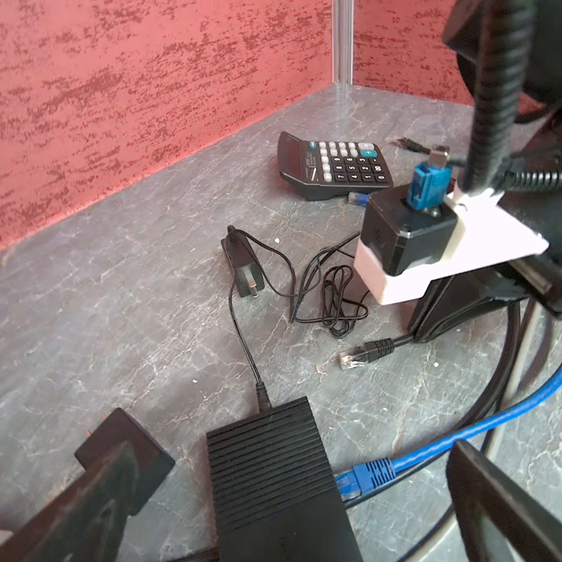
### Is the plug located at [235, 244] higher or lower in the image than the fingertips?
higher

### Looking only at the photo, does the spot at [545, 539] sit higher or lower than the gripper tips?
lower

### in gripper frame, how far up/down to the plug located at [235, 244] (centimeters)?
down 2.2

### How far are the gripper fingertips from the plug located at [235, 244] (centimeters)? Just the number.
23.2

